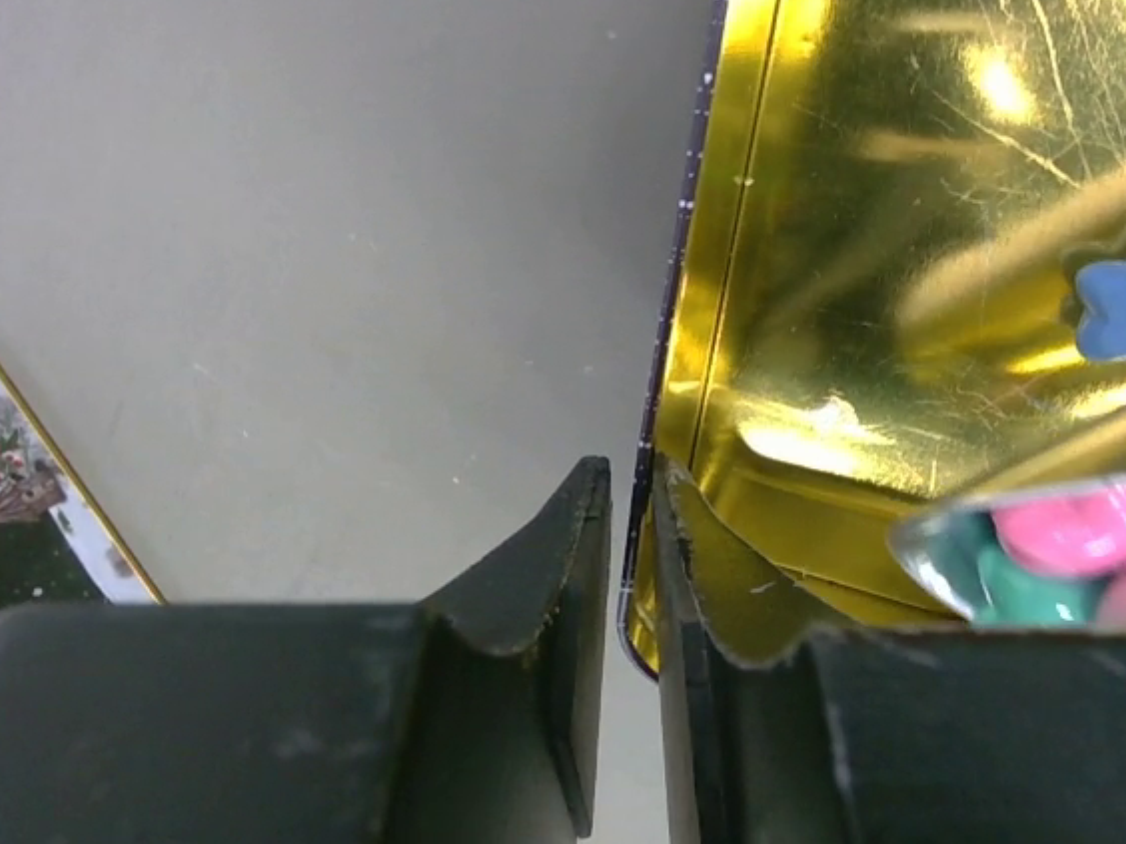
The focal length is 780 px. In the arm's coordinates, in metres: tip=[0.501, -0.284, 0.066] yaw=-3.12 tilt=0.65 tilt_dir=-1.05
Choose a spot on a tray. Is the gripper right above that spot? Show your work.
Tray: at (965, 98)
Going straight down, the gripper lands at: (682, 412)
Gap right in the picture: about 0.053 m
Gap up in the picture: about 0.067 m
Picture right, in the arm's axes = (cos(yaw), sin(yaw)) = (cos(-3.12), sin(-3.12)) = (-1.000, -0.022)
Picture up, in the arm's axes = (-sin(yaw), cos(yaw)) = (0.022, -1.000)
Move = gap right * picture right + gap up * picture up = 0.053 * (-1.000, -0.022) + 0.067 * (0.022, -1.000) = (-0.052, -0.068) m
Target = tip + move = (0.501, -0.284) + (-0.052, -0.068) = (0.449, -0.352) m
Distance to move = sqrt((-0.052)^2 + (-0.068)^2) = 0.086 m
Lined up (within 0.02 m)? 0.086 >= 0.02, so no
